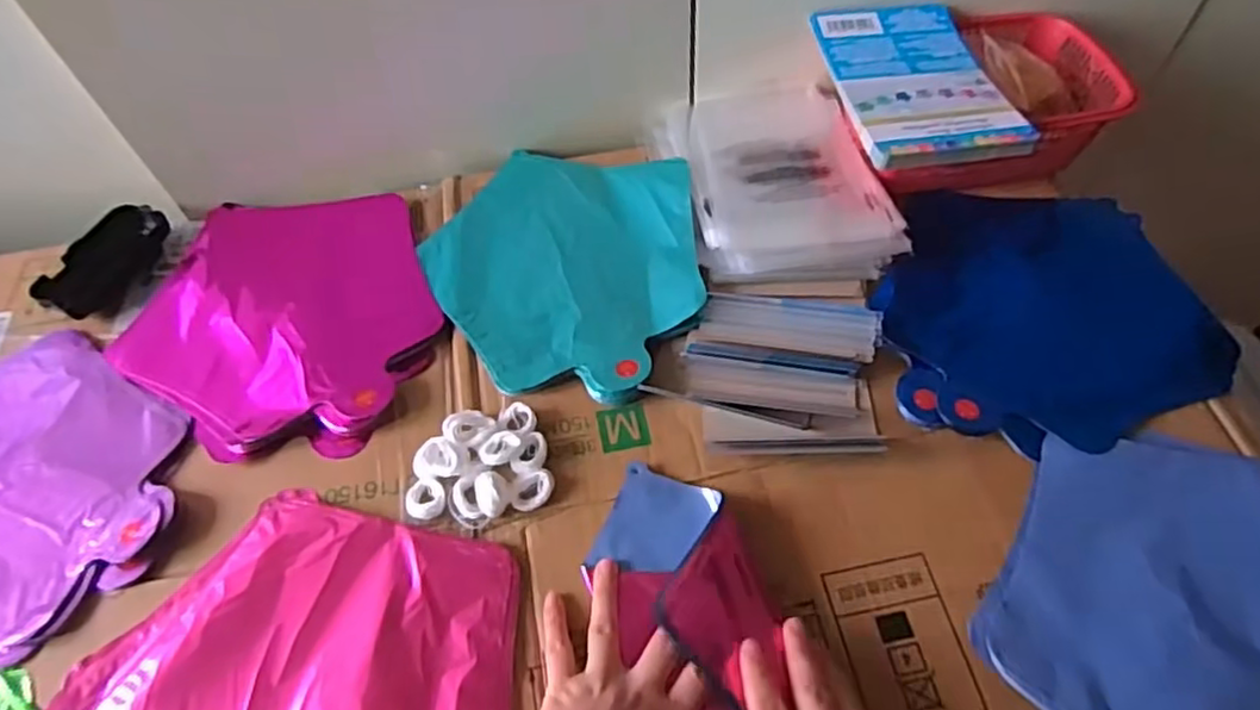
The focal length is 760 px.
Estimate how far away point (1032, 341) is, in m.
0.533
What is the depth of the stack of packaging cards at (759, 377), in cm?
51.8
